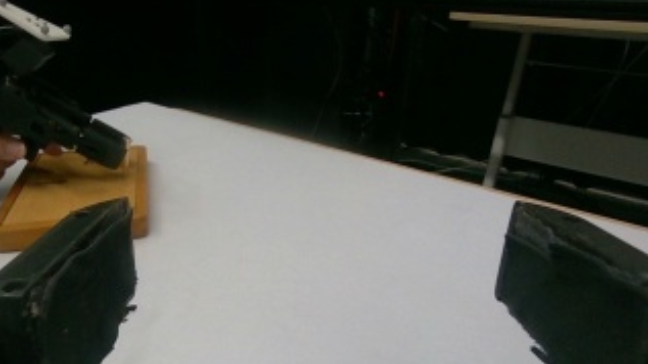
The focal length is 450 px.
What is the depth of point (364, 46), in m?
2.157
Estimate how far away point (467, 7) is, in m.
1.119
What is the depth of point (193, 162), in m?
0.523
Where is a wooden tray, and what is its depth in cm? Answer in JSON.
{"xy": [62, 183], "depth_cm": 42.0}
